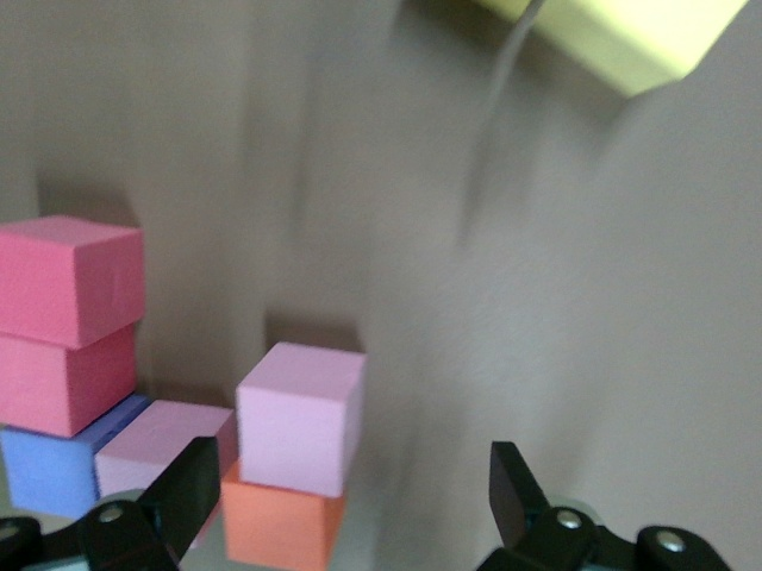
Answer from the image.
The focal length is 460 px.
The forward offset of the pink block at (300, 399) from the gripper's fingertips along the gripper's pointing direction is 0.079 meters.
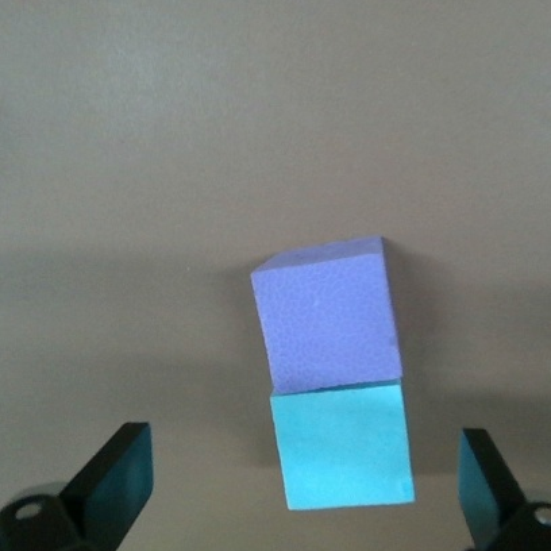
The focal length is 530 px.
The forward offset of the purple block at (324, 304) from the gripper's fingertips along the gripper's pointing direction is 0.074 meters.
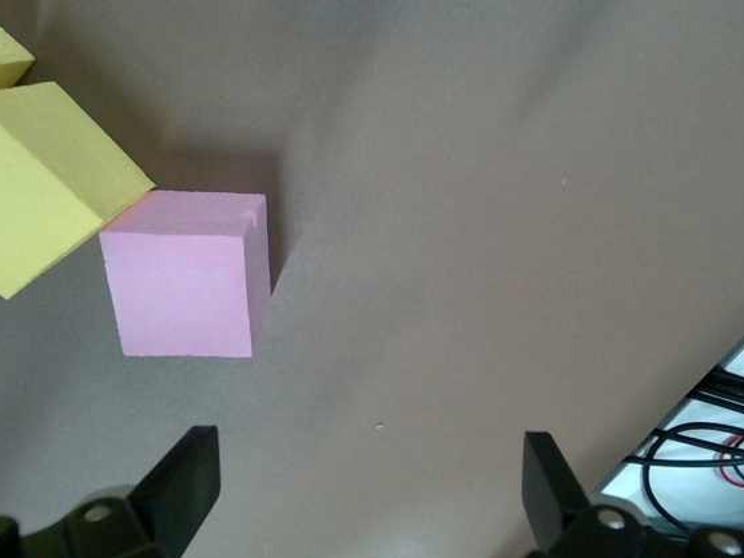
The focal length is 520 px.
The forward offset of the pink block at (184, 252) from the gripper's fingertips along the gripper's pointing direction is 0.061 meters.
